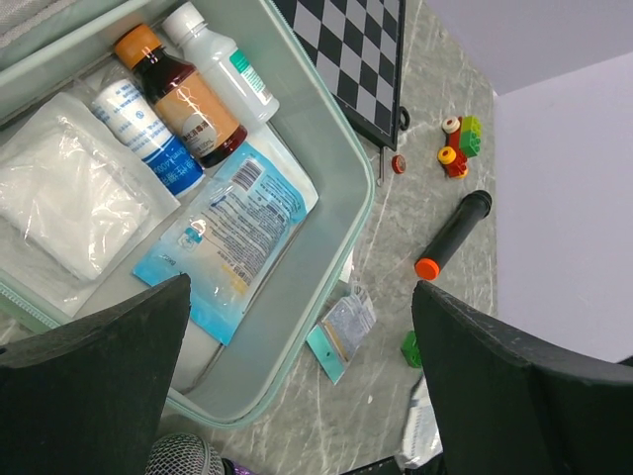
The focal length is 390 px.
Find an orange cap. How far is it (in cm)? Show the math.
Pixel: (139, 42)
Endpoints: (119, 58), (153, 32)
Size in pixels = √((153 - 119)² + (58 - 32)²) = 43 px
Real size ≈ 2.8 cm
Distance from the camera = focal length × real size / size in pixels = 390 × 2.8 / 43 = 25.4 cm
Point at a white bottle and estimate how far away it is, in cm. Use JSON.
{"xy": [223, 64], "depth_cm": 29.0}
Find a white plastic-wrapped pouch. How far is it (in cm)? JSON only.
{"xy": [80, 200], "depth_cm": 23.5}
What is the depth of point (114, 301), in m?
0.254
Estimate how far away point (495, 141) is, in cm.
86.1
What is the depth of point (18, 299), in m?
0.196
